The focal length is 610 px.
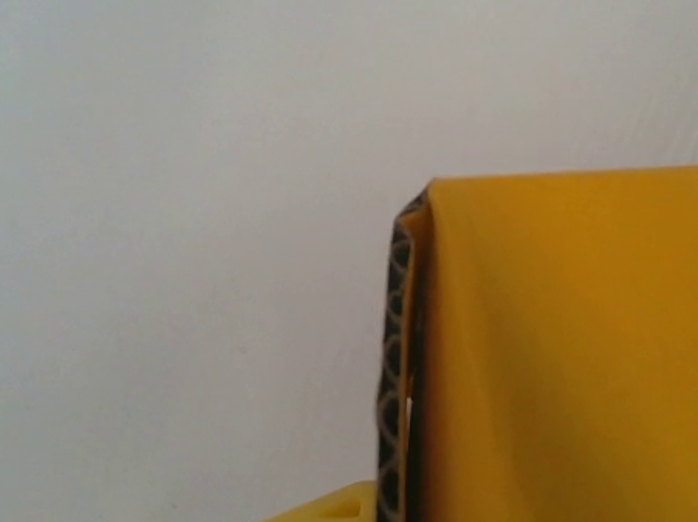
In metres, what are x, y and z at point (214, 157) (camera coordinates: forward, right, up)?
(0.220, -0.047, 0.037)

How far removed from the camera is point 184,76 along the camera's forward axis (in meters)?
0.224

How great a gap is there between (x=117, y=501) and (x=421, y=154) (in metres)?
0.167

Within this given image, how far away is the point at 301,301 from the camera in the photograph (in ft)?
0.694

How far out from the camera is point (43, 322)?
0.232 m

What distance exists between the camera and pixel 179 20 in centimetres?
22.6

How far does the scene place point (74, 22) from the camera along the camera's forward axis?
234 millimetres

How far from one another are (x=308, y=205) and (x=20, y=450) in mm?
145

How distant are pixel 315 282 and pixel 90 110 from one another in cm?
10.7

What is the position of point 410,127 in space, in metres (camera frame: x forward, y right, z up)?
(0.206, 0.021, 0.045)

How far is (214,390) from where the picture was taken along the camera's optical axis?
0.711 feet

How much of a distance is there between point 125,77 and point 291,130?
0.220 ft

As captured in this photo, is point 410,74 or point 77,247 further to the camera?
point 77,247

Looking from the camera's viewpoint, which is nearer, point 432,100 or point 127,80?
point 432,100

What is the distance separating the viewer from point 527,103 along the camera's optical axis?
199 mm

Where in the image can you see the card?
(652, 413)

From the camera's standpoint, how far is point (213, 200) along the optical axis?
22.0 centimetres
